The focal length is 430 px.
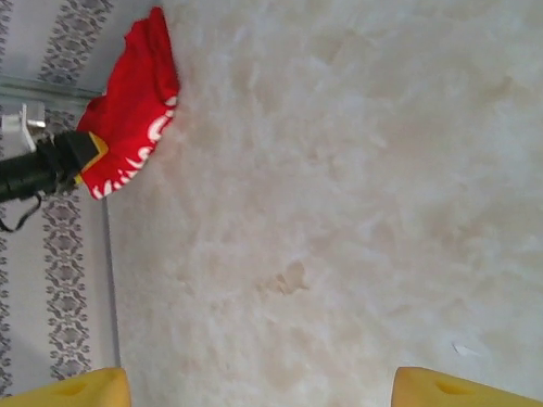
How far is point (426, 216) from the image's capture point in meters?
0.277

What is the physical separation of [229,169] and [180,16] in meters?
0.241

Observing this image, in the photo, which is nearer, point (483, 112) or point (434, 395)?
point (434, 395)

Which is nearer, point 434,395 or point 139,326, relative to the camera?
point 434,395

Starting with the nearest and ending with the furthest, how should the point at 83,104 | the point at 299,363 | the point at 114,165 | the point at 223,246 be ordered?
the point at 299,363, the point at 223,246, the point at 114,165, the point at 83,104

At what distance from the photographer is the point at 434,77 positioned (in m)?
0.275

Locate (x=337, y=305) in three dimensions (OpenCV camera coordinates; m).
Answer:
(0.052, 0.081, 0.335)

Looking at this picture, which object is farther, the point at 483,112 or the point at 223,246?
the point at 223,246

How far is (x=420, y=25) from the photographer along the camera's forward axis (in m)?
0.284

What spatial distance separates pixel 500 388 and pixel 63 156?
22.31 inches

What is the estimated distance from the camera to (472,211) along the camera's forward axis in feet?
0.830

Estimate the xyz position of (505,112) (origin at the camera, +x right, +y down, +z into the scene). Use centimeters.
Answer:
(12.9, -5.0, 24.1)

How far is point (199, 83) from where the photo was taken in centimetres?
52.3

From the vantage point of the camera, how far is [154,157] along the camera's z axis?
62.8 cm

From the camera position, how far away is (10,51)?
742 millimetres

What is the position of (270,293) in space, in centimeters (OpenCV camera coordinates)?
(-0.1, 8.6, 40.3)

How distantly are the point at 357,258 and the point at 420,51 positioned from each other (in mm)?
148

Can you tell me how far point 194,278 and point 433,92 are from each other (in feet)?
1.171

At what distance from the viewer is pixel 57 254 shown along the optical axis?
80.4cm

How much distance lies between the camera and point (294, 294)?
1.233ft

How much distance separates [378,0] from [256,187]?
0.193m

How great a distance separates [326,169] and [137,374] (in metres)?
0.529

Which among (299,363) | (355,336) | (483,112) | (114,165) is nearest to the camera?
(483,112)
